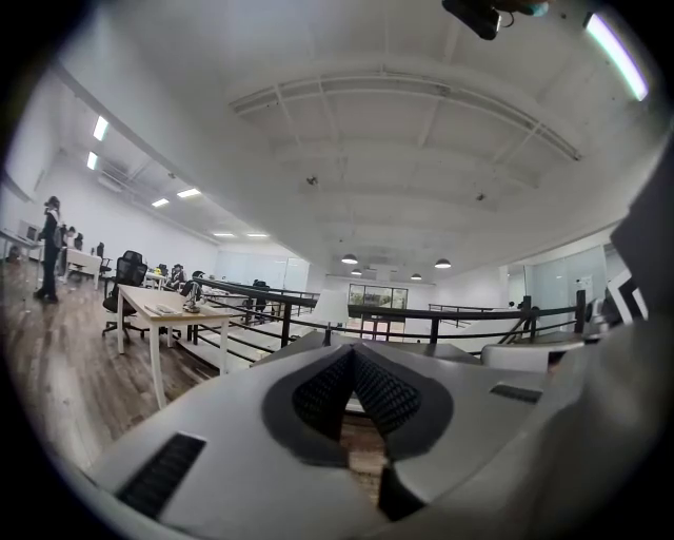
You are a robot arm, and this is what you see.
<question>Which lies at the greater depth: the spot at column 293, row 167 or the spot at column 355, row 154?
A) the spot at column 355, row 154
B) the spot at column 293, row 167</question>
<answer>B)</answer>
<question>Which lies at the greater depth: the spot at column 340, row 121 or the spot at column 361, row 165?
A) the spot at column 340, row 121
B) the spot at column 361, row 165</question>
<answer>B)</answer>
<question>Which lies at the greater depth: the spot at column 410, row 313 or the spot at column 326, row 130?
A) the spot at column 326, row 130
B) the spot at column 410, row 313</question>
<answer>A)</answer>
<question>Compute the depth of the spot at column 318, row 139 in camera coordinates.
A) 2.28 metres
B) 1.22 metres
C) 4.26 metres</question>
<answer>A)</answer>
